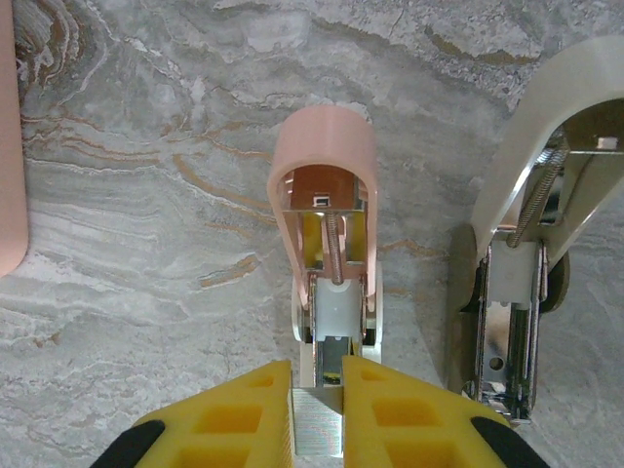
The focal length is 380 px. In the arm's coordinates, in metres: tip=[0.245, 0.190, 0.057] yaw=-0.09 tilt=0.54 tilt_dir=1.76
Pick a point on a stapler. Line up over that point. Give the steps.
Stapler: pixel (556, 173)
Spot straight below the gripper: (317, 378)
Gap right in the picture ≈ 0.058 m
Gap up in the picture ≈ 0.048 m
Picture right, in the arm's axes = (cos(yaw), sin(yaw)) = (cos(-0.09), sin(-0.09)) = (0.996, -0.090)
Picture up, in the arm's axes = (-sin(yaw), cos(yaw)) = (0.090, 0.996)
Move = gap right · picture right + gap up · picture up = 0.058 · (0.996, -0.090) + 0.048 · (0.090, 0.996) = (0.062, 0.043) m
Goal = tip + move = (0.245, 0.190) + (0.062, 0.043) = (0.307, 0.233) m
Distance to move = √(0.062² + 0.043²) = 0.075 m
Lined up already (within 0.02 m)? 0.075 ≥ 0.02, so no
